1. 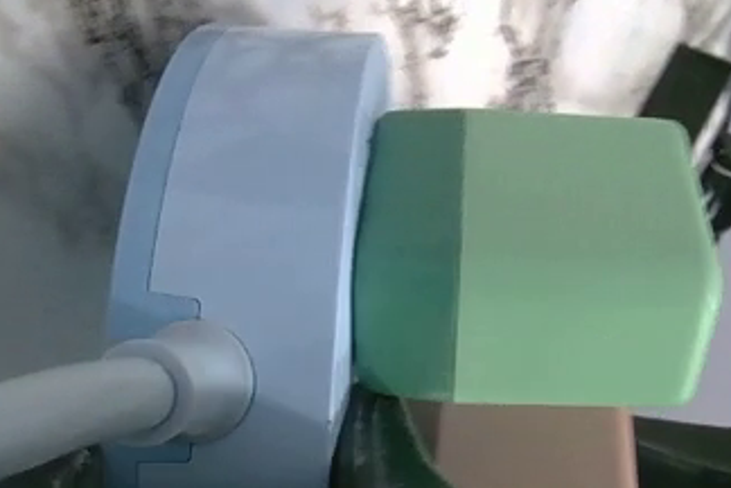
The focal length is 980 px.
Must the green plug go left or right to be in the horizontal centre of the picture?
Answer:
Left.
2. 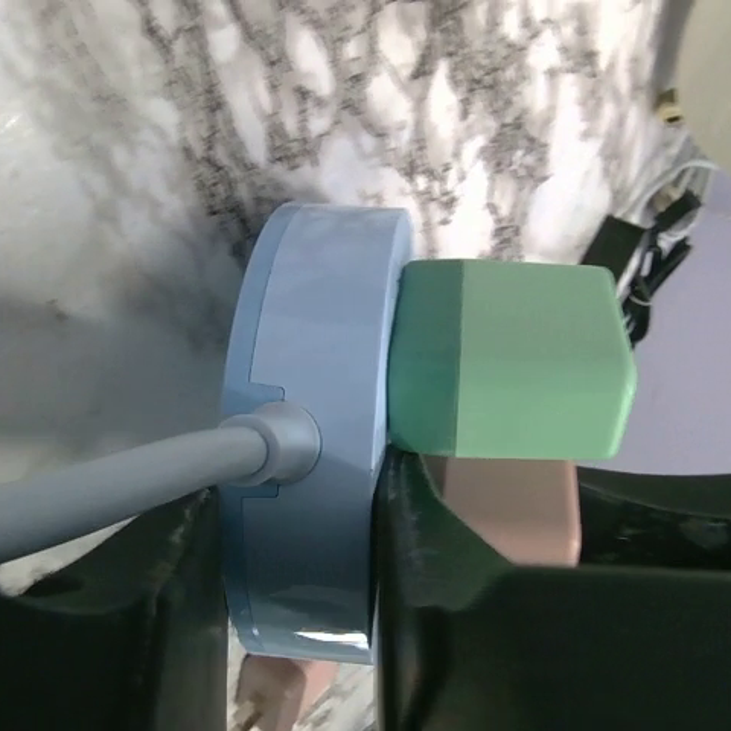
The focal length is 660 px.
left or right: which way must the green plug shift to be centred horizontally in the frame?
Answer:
Left.
